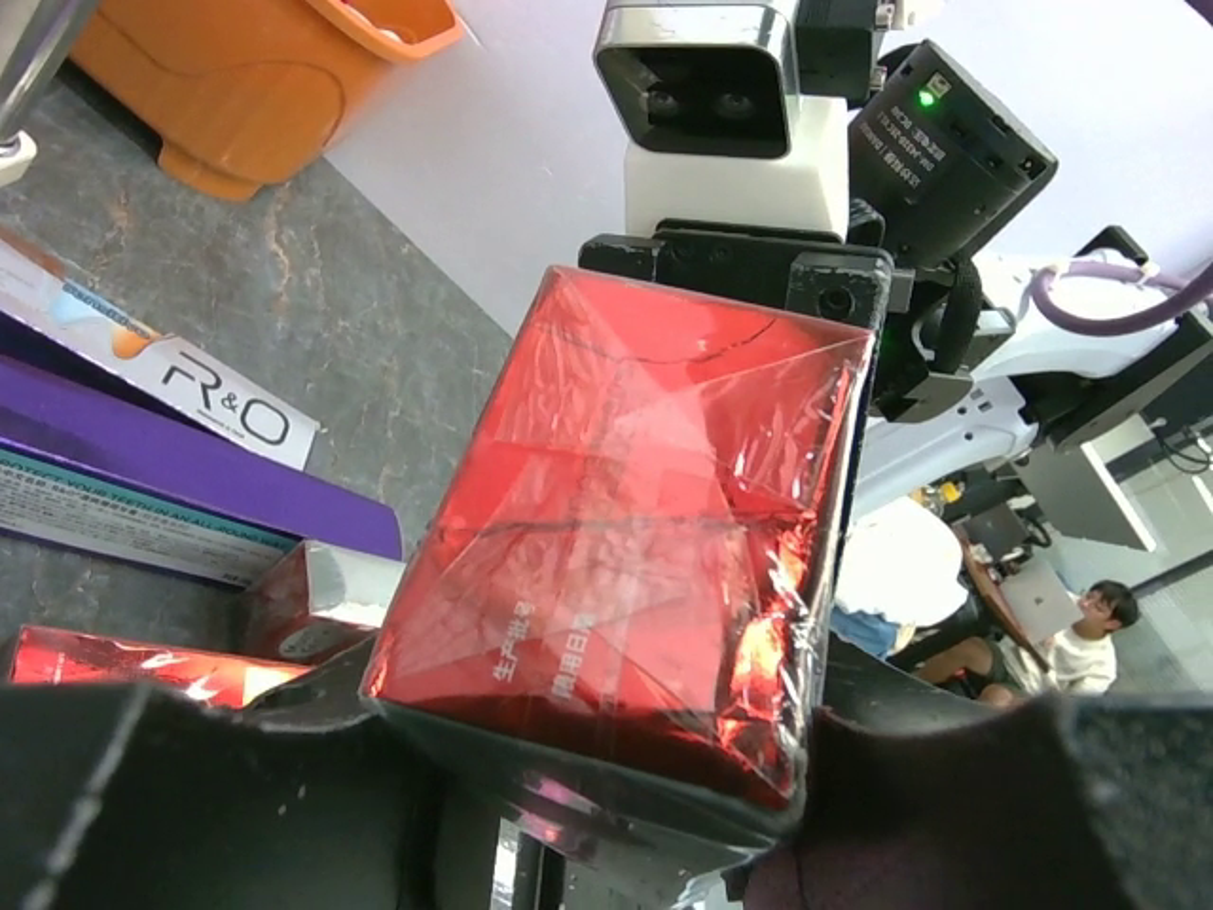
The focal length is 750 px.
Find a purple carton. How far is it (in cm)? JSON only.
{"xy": [103, 474], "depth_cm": 28.3}
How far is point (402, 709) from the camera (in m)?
0.071
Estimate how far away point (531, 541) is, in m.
0.079
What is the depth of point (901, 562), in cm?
94.5
